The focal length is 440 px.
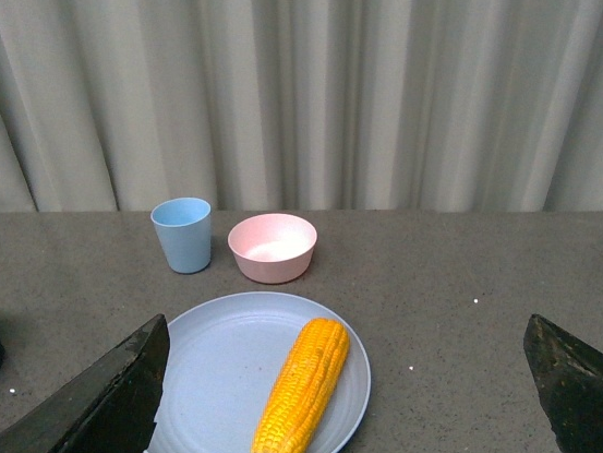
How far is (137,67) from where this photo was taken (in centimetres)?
61.5

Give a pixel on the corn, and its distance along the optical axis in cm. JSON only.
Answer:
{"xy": [302, 393], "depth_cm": 36.1}

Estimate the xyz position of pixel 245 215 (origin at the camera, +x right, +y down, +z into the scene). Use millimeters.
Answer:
(-93, -18, 732)

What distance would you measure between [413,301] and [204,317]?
0.819 ft

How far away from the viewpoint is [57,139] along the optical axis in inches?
26.21

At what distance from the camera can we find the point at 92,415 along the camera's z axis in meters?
0.069

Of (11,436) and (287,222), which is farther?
(287,222)

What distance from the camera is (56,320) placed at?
1.685ft

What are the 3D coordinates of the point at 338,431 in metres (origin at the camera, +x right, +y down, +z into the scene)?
(0.031, 0.172, 0.362)

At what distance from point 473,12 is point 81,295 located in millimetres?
650

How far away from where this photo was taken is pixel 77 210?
74.4cm

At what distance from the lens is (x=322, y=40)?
0.619 meters

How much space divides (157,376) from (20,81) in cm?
68.2

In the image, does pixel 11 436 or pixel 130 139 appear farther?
pixel 130 139

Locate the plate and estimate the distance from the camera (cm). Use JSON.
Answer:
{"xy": [214, 376], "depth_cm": 42.8}

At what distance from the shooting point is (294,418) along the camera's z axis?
0.343 meters

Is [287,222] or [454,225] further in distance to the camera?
[454,225]

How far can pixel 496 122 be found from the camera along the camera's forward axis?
2.259ft

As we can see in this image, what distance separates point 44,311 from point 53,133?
287mm
